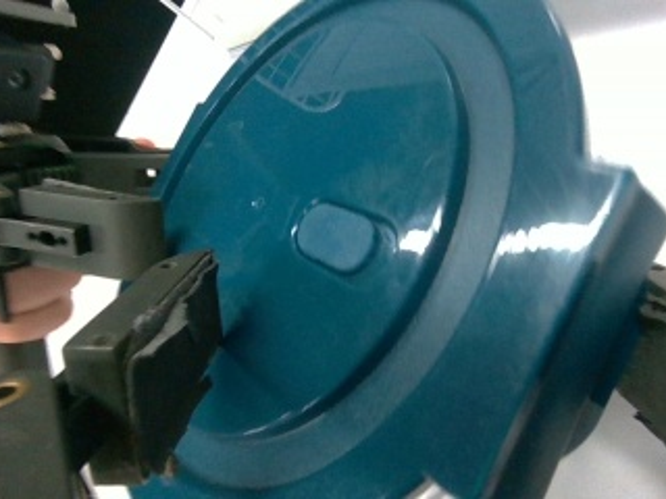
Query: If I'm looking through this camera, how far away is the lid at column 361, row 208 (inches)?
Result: about 3.4 inches
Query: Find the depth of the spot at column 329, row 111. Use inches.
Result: about 4.3 inches
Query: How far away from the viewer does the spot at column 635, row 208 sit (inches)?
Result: about 2.3 inches
